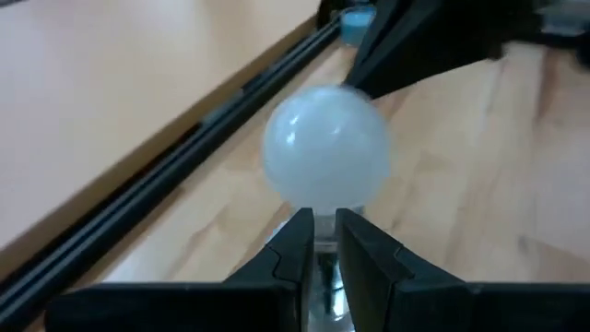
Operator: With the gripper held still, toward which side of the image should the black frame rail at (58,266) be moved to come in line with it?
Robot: right
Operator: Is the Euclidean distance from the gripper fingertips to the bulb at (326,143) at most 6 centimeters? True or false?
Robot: True.
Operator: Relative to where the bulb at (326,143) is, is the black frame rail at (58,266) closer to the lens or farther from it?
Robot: farther
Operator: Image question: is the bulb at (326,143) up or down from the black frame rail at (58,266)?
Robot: up
